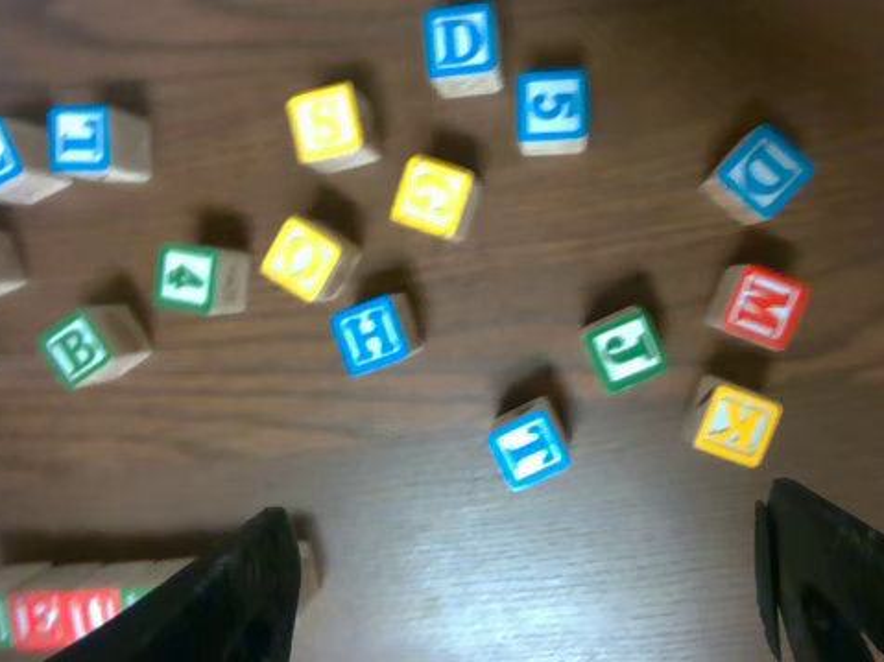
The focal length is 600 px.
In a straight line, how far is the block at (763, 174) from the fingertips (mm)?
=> 220 mm.
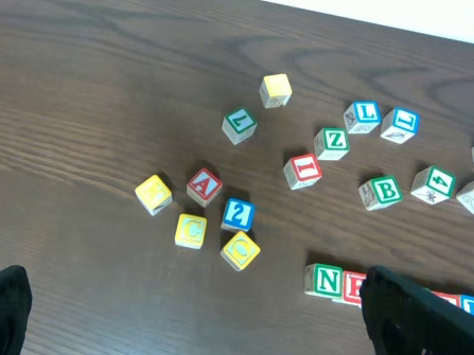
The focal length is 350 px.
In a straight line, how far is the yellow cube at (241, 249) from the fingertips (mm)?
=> 277 mm.
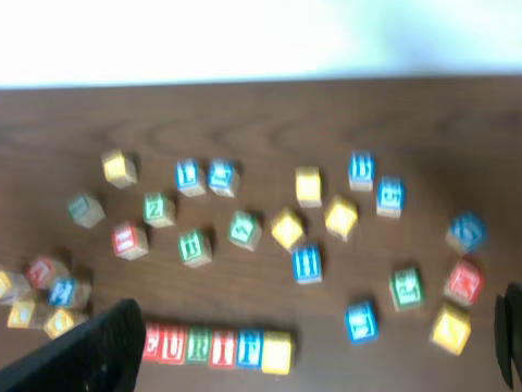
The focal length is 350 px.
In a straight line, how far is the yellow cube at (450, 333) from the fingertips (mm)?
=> 324 mm.
